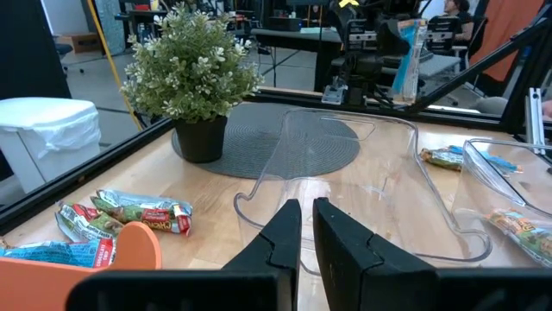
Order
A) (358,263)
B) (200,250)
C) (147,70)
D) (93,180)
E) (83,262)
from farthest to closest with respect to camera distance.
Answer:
(93,180), (147,70), (200,250), (83,262), (358,263)

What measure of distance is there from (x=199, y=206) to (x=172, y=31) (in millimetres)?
226

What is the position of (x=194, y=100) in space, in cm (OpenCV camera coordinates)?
(-10.8, -7.5, 36.0)

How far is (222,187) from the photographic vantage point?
0.410 metres

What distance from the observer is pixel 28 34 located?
5.992ft

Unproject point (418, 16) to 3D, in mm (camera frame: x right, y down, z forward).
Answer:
(249, -251, 490)

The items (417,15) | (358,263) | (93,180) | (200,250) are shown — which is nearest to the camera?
(358,263)

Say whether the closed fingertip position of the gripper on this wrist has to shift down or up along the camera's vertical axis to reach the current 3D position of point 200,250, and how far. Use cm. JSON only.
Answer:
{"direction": "down", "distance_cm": 8.2}

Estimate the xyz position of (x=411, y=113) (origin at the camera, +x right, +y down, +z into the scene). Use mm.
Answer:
(345, -116, 718)

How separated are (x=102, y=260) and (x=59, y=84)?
2433mm

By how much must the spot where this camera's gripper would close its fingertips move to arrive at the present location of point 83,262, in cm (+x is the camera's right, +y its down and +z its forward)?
(-18.5, 7.4, 13.9)

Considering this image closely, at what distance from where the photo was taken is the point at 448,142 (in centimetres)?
59.7

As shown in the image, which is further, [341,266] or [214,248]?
[214,248]

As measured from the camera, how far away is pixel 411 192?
1.382 feet

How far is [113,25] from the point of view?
4583 millimetres

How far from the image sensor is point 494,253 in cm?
31.6

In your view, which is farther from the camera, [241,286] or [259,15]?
[259,15]

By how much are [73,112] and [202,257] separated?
1521 mm

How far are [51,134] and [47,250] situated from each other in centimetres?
140.3

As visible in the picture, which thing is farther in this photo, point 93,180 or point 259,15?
point 259,15

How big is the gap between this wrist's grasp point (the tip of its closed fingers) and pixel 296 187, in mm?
309

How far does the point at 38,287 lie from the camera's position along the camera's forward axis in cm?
18.9

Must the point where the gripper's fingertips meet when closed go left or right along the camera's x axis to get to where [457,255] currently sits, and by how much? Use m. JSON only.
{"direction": "right", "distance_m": 0.192}

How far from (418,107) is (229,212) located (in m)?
0.582

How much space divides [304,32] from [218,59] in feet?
3.426

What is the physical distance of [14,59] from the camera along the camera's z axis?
5.709ft

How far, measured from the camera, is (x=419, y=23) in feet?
1.467
